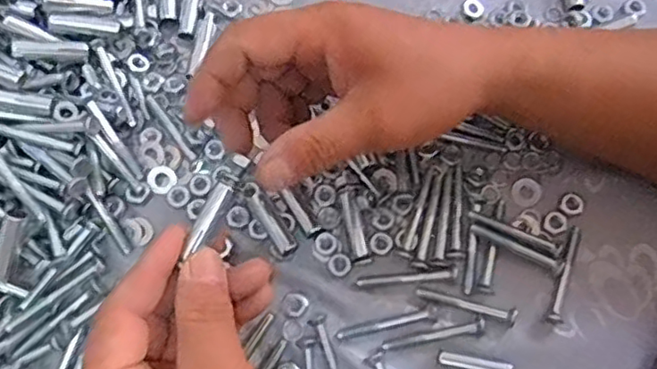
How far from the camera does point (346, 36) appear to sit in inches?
11.03

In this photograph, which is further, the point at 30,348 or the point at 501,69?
the point at 30,348

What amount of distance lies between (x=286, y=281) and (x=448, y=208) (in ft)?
0.334

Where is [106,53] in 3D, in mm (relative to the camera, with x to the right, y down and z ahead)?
(-134, -80, 388)

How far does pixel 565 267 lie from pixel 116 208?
0.258m

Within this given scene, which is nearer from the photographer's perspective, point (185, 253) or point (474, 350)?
point (185, 253)

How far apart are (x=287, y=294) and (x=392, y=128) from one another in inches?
4.82

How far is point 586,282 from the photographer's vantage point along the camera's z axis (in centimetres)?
34.5

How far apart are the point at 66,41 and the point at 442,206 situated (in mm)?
240

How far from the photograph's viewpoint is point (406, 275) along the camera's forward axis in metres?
0.351

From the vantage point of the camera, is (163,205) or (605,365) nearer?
(605,365)

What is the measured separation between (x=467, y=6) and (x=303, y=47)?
158 millimetres

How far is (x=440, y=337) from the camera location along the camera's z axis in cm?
34.1

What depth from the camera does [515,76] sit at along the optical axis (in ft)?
0.959

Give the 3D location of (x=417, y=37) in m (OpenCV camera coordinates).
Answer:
(0.042, -0.068, 0.288)

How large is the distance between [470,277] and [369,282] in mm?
57

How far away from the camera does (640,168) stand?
34.1 centimetres

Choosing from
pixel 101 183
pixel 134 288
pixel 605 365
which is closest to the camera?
pixel 134 288

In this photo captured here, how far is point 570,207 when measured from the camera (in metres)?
0.356

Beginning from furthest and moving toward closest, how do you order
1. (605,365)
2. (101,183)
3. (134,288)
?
(101,183)
(605,365)
(134,288)

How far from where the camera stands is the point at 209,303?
0.898 ft

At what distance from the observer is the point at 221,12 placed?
0.407m

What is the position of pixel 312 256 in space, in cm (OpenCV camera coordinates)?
(-0.8, 4.1, 35.9)
